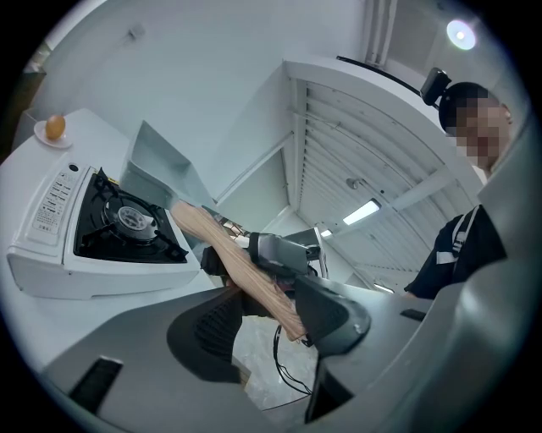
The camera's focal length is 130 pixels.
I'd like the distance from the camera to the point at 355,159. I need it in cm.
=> 162.9 centimetres or so.
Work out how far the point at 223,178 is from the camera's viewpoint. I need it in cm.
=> 165.3 centimetres, roughly.
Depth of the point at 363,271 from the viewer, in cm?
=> Its depth is about 429.1 centimetres.
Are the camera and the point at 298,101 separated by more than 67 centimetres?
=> Yes.
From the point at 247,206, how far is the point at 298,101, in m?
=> ~2.370 metres
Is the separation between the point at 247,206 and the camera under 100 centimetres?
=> No.
